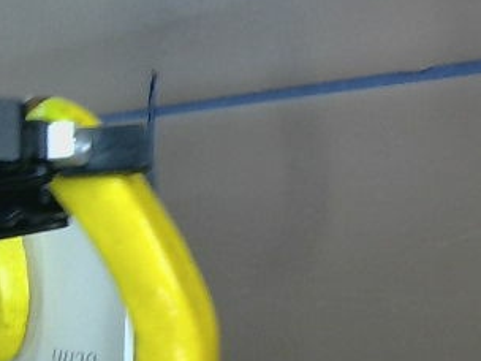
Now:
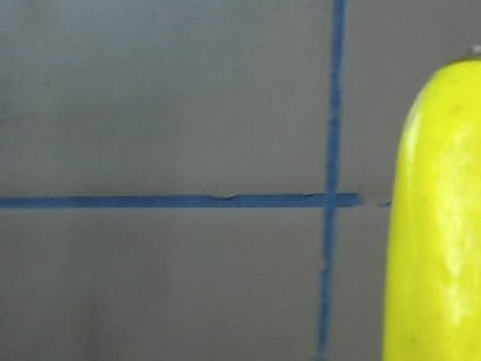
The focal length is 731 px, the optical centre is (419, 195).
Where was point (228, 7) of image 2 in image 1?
out of view
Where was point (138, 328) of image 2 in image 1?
[330, 214]
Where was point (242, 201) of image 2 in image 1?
[438, 72]
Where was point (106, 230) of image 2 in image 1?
[287, 120]
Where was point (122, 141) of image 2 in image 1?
[297, 28]
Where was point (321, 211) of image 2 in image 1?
out of view
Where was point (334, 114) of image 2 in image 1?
out of view
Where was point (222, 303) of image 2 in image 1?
[422, 179]
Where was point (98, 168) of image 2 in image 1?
[274, 59]
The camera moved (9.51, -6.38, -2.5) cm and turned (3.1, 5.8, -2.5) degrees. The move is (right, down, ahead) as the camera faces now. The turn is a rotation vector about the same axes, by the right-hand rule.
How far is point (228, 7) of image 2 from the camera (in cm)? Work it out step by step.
In image 1: out of view, so can't triangulate
Estimated depth ≈ 57.9 cm
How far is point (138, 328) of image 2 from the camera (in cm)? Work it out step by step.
In image 1: (330, 214)
Lens distortion: small
Corrected for the turn = (330, 214) rotated by (-3.1, -5.8, 2.5) degrees = (252, 249)
Shift in x = 252 - 138 = 114 px
Pixels from centre = 252 - 419 = -167 px
Depth = (focal length · move right - pixels from centre · move ahead) / shift = (731 · 9.51 - (-167) · (-2.5)) / 114 = (6951.81 - 417.5) / 114 = 6534.31 / 114 = 57.3 cm
